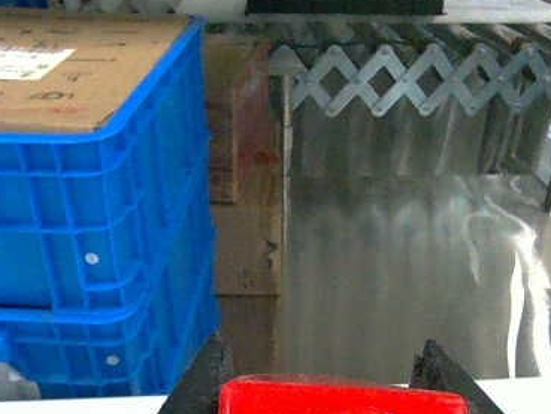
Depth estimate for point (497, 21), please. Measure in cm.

Approx. 145.3 centimeters

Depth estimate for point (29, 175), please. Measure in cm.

Approx. 42.3 centimeters

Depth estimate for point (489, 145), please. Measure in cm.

Approx. 211.4 centimeters

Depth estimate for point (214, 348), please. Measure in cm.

Approx. 8.5 centimeters

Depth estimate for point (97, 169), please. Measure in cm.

Approx. 42.4 centimeters

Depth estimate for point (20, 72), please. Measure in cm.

Approx. 57.8 centimeters

